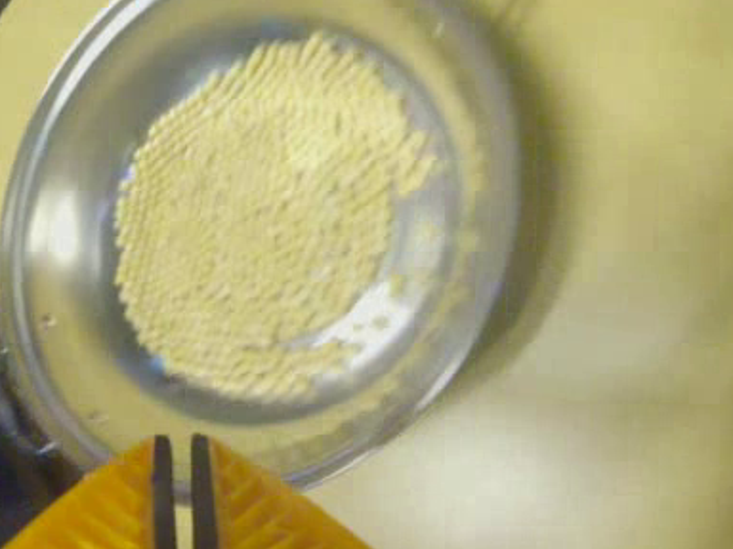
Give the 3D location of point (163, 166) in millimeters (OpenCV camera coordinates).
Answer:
(-113, -69, 324)

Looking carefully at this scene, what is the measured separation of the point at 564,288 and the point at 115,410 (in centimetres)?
23.0

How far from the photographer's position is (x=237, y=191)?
30.4 cm

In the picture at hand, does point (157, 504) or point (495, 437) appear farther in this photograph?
point (495, 437)

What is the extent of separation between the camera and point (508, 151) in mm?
210

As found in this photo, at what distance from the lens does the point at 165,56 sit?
304mm

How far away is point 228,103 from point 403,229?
0.415ft

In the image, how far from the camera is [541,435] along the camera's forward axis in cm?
24.5

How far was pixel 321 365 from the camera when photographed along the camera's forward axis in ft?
0.902

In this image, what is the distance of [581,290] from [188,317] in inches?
7.69

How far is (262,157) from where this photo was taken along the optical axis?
0.979 feet

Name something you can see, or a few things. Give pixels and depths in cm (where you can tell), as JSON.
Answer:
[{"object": "steel pot", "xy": [266, 195], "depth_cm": 29.6}, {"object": "yellow table", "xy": [724, 119]}]

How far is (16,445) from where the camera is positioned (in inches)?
11.96

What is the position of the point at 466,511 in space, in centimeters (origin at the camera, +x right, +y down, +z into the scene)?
(5.1, 11.8, 25.2)

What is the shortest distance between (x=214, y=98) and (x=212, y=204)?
0.067 metres

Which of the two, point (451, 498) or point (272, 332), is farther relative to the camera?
point (272, 332)

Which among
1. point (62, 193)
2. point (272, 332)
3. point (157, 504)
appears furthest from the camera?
point (62, 193)

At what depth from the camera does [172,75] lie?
31.1 cm
